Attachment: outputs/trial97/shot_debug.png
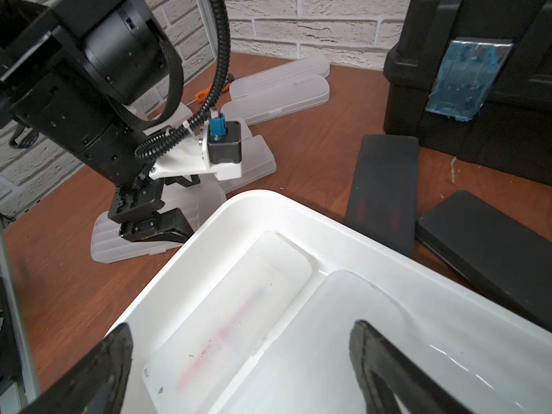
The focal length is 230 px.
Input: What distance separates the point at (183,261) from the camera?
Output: 23.6 cm
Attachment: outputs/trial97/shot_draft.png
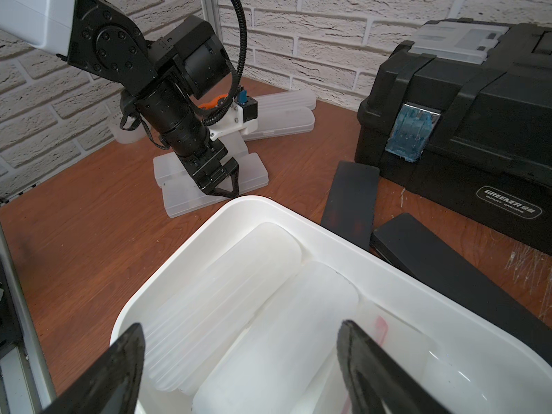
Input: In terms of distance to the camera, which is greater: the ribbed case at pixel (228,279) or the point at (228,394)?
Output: the ribbed case at pixel (228,279)
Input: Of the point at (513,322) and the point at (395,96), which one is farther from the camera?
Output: the point at (395,96)
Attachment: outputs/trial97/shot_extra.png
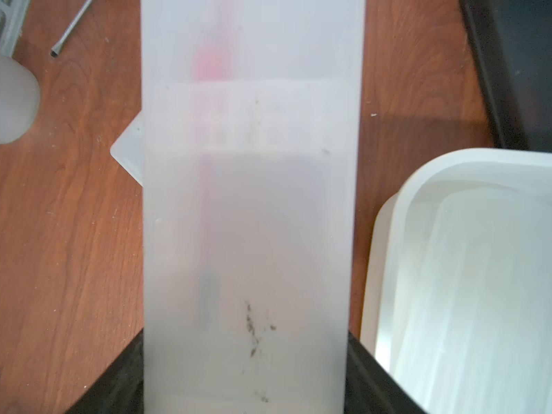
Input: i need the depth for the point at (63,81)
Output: 24.1 cm
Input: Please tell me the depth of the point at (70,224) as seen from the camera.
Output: 22.3 cm
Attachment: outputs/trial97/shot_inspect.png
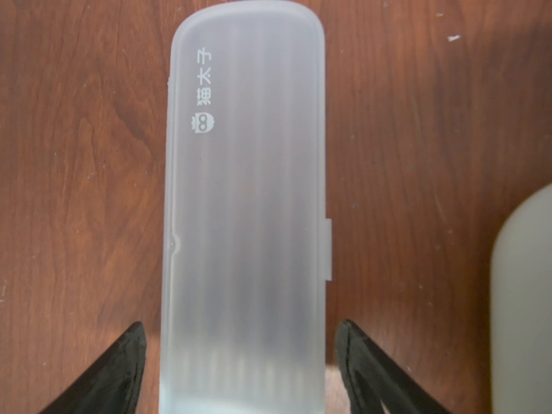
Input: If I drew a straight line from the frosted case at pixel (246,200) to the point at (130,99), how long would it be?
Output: 8.7 cm
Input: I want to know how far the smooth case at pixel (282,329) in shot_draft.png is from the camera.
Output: 28.1 cm
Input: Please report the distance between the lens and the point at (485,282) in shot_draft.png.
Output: 31.6 cm
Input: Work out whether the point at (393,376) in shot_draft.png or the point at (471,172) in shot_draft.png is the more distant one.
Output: the point at (471,172) in shot_draft.png
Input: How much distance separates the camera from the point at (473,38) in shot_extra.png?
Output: 25.0 cm
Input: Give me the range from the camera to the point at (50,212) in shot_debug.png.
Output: 41.6 cm
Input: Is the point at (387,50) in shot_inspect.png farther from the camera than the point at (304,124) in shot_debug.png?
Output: nope
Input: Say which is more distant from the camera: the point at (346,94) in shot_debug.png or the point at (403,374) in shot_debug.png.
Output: the point at (346,94) in shot_debug.png
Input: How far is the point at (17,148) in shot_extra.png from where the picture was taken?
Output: 22.9 cm
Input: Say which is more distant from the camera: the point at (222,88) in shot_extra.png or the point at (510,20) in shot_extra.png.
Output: the point at (510,20) in shot_extra.png
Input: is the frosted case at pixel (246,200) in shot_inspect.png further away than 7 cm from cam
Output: yep
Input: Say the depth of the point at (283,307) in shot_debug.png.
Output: 24.6 cm
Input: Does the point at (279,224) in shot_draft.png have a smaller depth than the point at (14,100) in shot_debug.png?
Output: nope
